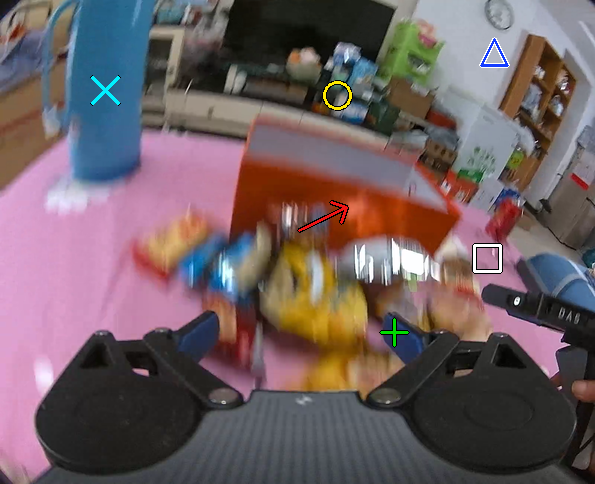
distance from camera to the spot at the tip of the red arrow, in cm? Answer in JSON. {"estimate_cm": 30.2}
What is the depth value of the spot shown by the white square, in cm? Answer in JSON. {"estimate_cm": 48.7}
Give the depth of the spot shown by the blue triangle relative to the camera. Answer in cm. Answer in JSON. {"estimate_cm": 158.7}
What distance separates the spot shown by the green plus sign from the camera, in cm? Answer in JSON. {"estimate_cm": 12.1}
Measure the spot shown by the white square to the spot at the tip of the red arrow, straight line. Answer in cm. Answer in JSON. {"estimate_cm": 38.6}
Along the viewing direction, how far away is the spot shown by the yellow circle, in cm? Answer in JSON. {"estimate_cm": 149.2}
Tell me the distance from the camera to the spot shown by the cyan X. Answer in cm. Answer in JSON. {"estimate_cm": 24.2}
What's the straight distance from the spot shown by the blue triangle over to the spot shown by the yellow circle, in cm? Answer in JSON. {"estimate_cm": 174.9}
